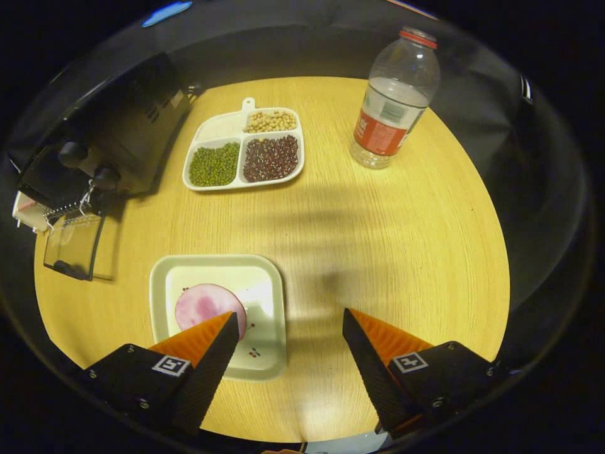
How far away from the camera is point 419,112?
0.13 metres

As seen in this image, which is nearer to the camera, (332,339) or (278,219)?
(332,339)

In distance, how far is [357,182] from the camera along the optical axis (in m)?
0.23

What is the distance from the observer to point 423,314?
0.561 ft

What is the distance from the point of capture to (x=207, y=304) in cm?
16.8

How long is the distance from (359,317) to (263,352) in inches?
4.28

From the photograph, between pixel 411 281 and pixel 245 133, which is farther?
pixel 245 133

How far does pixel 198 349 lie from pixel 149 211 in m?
0.23

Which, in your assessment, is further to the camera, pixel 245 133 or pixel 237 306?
pixel 245 133

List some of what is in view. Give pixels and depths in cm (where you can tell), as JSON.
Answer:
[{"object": "square pale plate", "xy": [261, 284], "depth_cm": 18.4}, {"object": "white toaster", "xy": [26, 211]}, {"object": "round pink food slice", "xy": [204, 304], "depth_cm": 16.8}, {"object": "round wooden table", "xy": [387, 239], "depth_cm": 20.1}, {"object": "oven", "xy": [103, 135]}, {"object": "water bottle", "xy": [393, 104]}]

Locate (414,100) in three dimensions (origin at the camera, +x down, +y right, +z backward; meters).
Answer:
(-0.119, 0.096, -0.115)

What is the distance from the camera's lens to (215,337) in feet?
0.32

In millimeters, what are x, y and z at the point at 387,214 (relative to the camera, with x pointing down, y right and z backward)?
(-16, 95, -211)

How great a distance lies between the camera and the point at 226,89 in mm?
316

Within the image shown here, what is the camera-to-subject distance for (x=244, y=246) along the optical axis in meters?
0.20

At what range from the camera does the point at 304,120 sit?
0.26 meters

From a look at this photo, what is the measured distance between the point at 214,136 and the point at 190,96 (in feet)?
0.75

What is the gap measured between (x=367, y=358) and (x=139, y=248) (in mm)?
279
